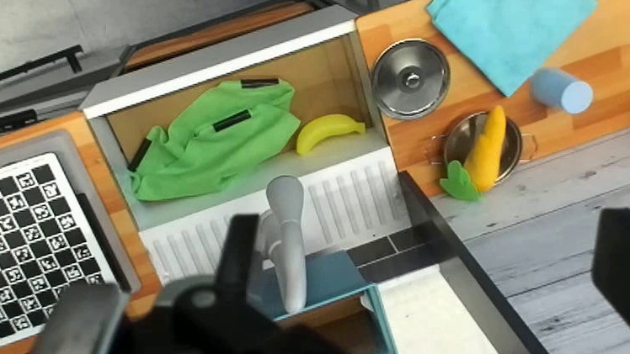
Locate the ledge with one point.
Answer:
(361,200)

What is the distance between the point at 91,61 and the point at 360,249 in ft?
2.095

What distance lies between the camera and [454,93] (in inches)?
28.95

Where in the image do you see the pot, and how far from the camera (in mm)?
(458,140), 742 mm

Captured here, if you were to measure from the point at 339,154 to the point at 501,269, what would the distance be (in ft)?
0.899

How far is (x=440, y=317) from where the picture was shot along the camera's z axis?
0.725 meters

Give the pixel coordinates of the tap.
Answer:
(291, 258)

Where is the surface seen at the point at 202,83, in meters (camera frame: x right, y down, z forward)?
(-0.143, -0.120, 0.791)

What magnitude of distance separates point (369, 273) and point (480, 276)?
0.189m

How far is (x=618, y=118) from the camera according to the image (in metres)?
0.761

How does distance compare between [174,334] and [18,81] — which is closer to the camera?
[174,334]

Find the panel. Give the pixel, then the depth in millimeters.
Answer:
(558, 254), 592 millimeters

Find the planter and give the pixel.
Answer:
(330, 277)

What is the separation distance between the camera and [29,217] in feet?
2.248

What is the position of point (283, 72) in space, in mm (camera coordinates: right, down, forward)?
(-41, -136, 802)

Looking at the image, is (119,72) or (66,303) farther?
(119,72)

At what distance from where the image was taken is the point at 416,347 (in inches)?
28.98

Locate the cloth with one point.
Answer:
(512, 18)

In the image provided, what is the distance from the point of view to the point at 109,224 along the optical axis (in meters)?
0.747

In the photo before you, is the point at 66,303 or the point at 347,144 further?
the point at 347,144

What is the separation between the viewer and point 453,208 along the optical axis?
0.730 m

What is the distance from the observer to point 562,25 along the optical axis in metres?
0.697

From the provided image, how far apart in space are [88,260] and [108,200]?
7.5 centimetres
